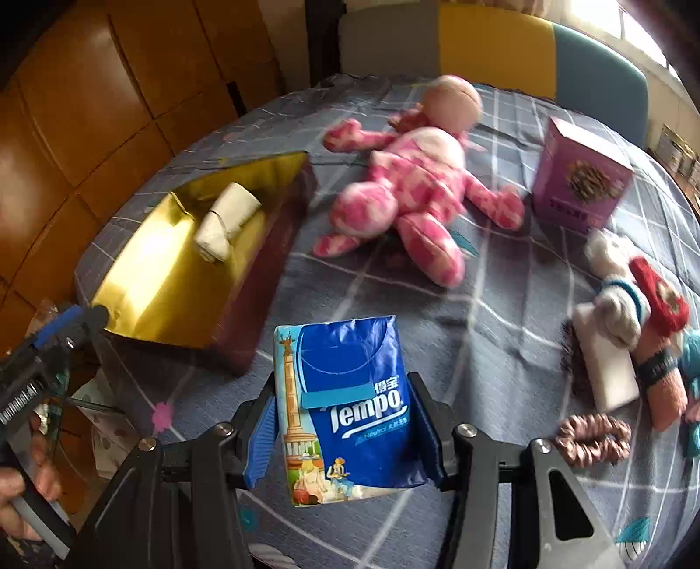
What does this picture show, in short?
It shows a gripper holding a packet of tissues over a bed scattered with a plush toy, boxes and small fabric items.
How far back from the lens is the pink spotted plush seen at [411, 193]? I need it in cm.
20.4cm
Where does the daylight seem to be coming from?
It seems to come from the bright window at the top right.
Estimate the distance between the camera and the gold tin tray seen at [144, 280]. I need it in cm.
32.4cm
Which is nearer to the camera, would you say: the spot at [262, 398] or the spot at [134, 405]?
the spot at [262, 398]
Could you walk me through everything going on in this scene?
A black gripper holds a blue Tempo tissue pack above a bed with a grey-blue checked cover. On the bed are a pink patterned plush toy, a purple box, an open box with a shiny gold inside holding a rolled white item, and a pile of rolled-up fabric items with a scrunchie nearby. Part of a second gripper and someone's hand show at the left edge.
